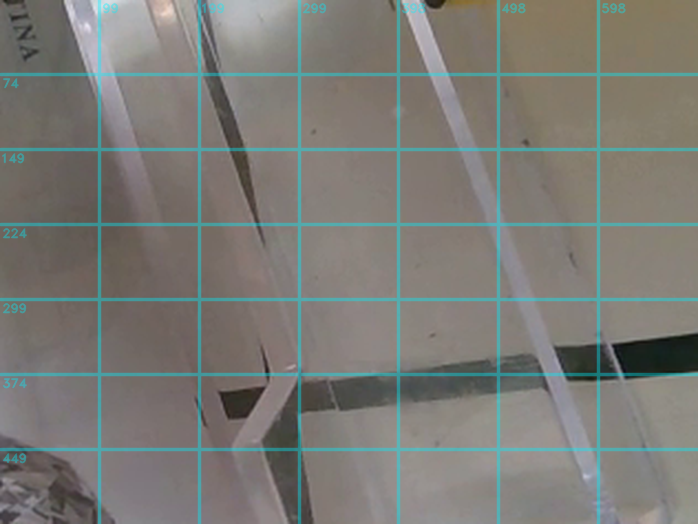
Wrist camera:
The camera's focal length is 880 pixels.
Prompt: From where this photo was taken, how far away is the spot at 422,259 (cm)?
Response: Around 10.5 centimeters.

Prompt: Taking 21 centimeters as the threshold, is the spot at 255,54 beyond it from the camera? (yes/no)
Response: No.

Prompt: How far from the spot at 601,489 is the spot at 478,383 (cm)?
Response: Around 1.7 centimeters.

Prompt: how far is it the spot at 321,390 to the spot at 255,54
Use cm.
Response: Around 4.4 centimeters.

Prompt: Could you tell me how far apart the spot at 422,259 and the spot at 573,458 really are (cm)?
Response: Around 2.8 centimeters.

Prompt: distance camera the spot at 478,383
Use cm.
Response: Around 10.2 centimeters.

